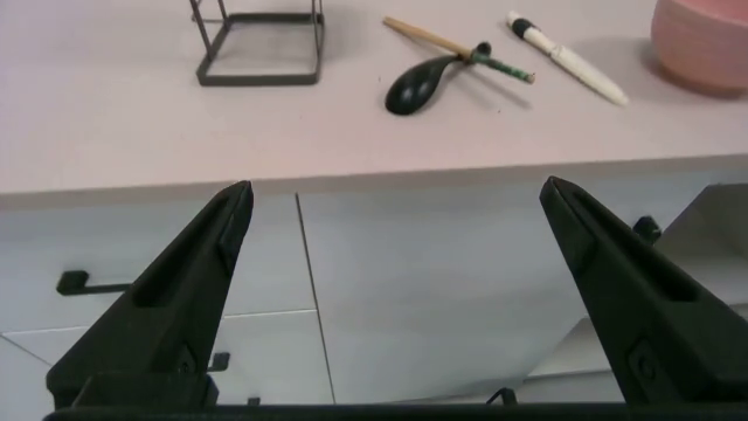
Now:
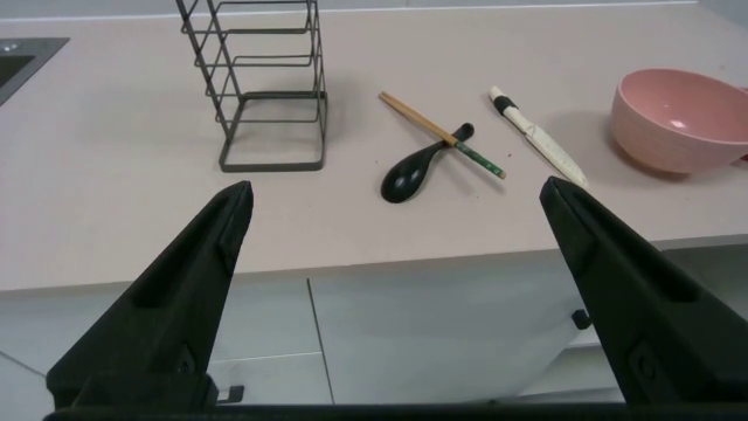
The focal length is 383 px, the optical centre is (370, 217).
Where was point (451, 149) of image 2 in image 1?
[467, 67]
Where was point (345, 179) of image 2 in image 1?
[343, 93]
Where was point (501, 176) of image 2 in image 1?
[529, 79]
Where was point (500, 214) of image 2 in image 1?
[527, 128]
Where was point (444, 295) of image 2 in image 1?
[458, 229]
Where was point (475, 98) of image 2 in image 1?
[490, 25]
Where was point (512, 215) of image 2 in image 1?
[541, 129]
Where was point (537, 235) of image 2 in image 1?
[572, 148]
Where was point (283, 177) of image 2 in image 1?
[271, 91]
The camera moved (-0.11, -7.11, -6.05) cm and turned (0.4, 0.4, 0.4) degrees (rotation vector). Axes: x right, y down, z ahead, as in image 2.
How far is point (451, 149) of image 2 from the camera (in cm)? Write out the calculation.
Match in image 1: (467, 67)
Lens distortion: small
Corrected for the turn = (467, 67) rotated by (-0.4, -0.4, -0.4) degrees = (463, 70)
Shift in y = 70 - 149 = -79 px
Pixels from centre = 70 - 217 = -147 px
Depth = (focal length × move down - pixels from centre × move ahead) / shift = (383 × (-7.11) - (-147) × (-6.05)) / (-79) = (-2723.13 - 889.35) / (-79) = -3612.48 / (-79) = 45.7 cm
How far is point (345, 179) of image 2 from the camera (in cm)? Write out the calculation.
Match in image 1: (343, 93)
Lens distortion: small
Corrected for the turn = (343, 93) rotated by (-0.4, -0.4, -0.4) degrees = (340, 96)
Shift in y = 96 - 179 = -83 px
Pixels from centre = 96 - 217 = -121 px
Depth = (focal length × move down - pixels from centre × move ahead) / shift = (383 × (-7.11) - (-121) × (-6.05)) / (-83) = (-2723.13 - 732.05) / (-83) = -3455.18 / (-83) = 41.6 cm
